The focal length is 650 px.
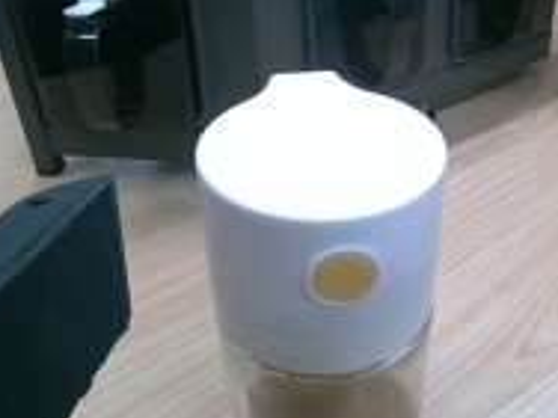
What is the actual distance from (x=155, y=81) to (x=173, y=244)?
0.296 ft

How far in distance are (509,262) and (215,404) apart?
0.534ft

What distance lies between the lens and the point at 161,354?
0.302 m

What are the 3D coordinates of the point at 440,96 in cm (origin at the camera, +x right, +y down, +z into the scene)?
(11.9, -8.3, 45.9)

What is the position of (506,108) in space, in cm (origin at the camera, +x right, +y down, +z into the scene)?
(17.7, -7.8, 48.1)

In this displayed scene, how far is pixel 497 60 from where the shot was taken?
47.8cm

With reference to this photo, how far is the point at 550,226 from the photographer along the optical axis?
351 millimetres

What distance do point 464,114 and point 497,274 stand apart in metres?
0.187

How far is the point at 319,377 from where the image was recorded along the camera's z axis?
19.3 cm

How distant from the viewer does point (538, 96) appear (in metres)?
0.496

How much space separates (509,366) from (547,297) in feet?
0.171

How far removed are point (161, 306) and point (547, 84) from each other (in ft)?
1.227

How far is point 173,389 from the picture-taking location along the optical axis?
28.5 cm

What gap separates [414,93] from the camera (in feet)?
1.448

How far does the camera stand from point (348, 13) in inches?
14.60

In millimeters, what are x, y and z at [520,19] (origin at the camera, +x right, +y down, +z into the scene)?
(185, -145, 466)

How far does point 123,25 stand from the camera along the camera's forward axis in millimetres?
338
